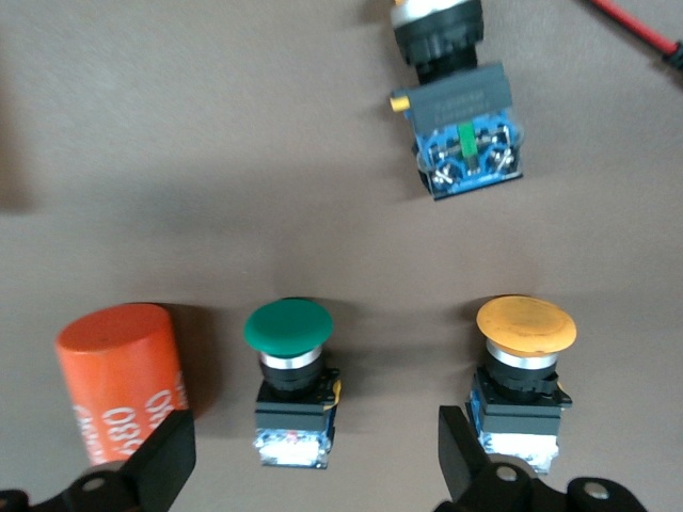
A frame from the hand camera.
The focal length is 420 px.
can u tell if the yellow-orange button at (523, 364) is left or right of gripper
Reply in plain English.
right
